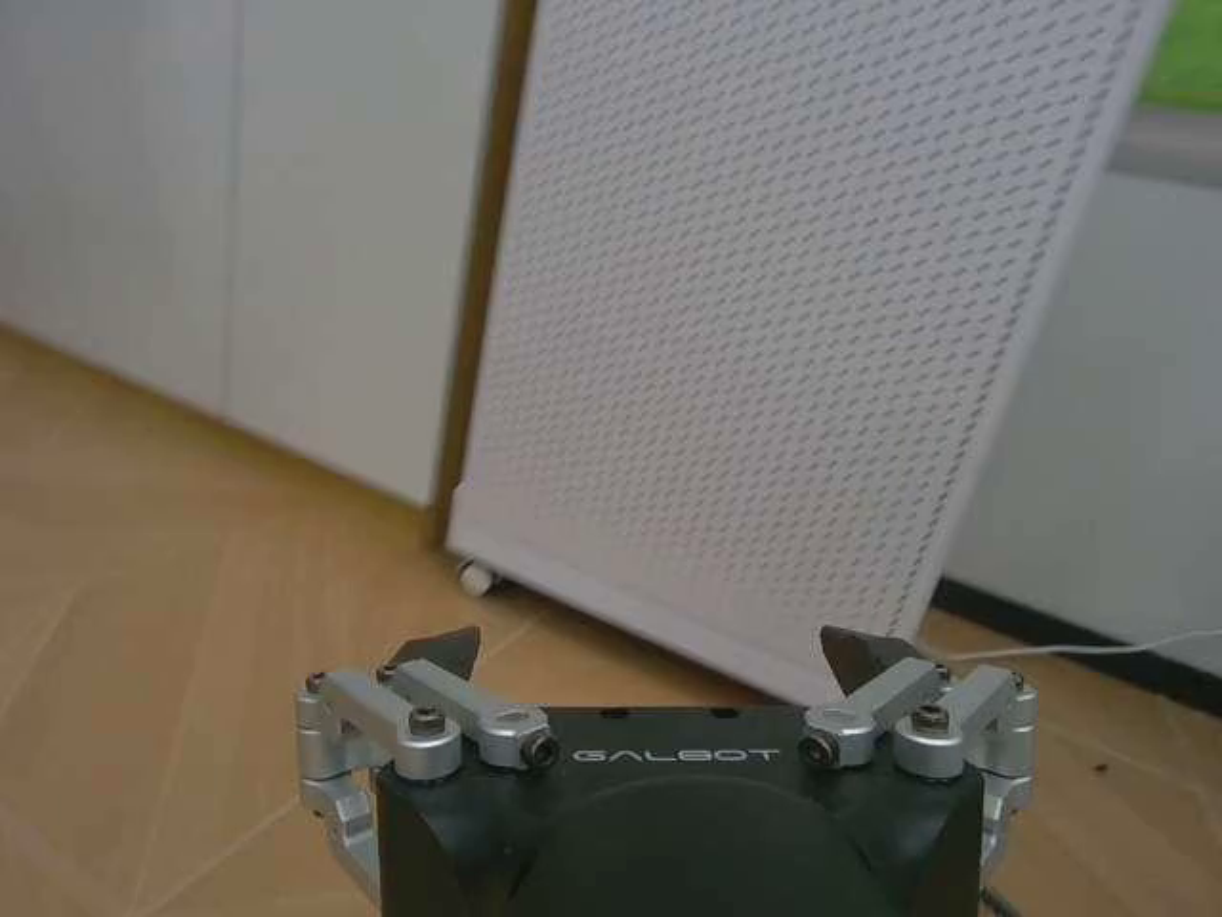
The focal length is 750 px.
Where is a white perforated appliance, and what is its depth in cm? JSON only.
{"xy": [791, 218], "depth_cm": 69.8}
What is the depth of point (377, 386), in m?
1.010
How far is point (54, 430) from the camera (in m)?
1.138
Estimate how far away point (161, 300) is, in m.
1.160
